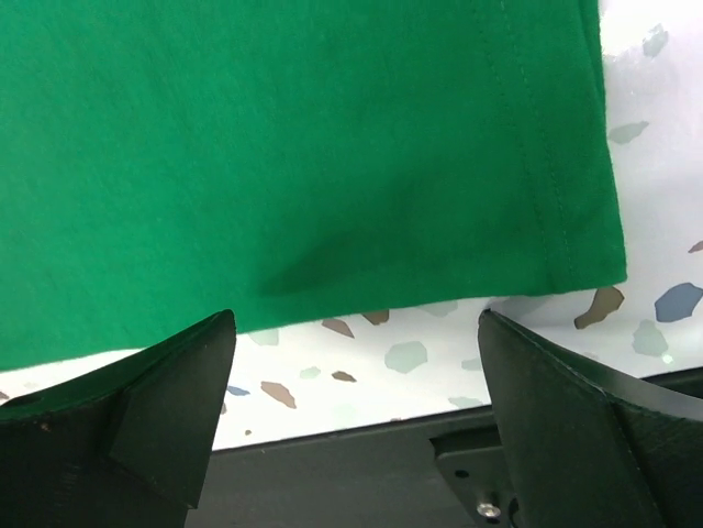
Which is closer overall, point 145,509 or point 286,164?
point 145,509

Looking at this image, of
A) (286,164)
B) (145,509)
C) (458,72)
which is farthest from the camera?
(286,164)

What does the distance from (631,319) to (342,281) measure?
96 millimetres

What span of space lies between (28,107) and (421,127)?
0.407 feet

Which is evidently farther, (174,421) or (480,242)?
(480,242)

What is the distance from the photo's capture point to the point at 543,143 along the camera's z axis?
112 mm

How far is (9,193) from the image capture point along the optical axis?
0.158 meters

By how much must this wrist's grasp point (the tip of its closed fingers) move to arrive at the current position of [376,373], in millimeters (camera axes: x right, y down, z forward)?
(8, 24, 28)

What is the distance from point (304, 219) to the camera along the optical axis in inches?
5.52

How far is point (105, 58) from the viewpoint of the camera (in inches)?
4.78

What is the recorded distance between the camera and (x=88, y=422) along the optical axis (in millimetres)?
68

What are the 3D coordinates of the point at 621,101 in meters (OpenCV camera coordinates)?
(0.063, -0.041, 0.104)

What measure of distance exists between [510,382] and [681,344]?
6.9 centimetres

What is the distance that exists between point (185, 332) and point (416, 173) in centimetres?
8.0

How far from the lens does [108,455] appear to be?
0.074 m

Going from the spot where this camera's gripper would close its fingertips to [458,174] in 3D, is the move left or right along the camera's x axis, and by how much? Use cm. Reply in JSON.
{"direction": "right", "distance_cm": 2.9}

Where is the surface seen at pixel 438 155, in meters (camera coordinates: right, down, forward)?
(0.022, -0.032, 0.120)

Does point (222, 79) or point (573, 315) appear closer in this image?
point (222, 79)

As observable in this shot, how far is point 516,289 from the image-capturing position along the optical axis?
0.454ft

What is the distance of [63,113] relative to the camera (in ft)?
0.441

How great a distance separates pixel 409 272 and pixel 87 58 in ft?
0.377

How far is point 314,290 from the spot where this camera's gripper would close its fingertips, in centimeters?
2.0

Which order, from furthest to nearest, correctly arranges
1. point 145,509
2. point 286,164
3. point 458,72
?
point 286,164 > point 458,72 > point 145,509

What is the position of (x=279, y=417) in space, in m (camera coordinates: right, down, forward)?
(-0.039, 0.071, 0.209)

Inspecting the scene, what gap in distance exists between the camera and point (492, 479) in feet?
0.615

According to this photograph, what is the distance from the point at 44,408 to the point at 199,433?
5.2cm

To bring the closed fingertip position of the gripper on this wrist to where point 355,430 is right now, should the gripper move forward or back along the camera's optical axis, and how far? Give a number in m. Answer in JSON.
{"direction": "forward", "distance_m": 0.053}
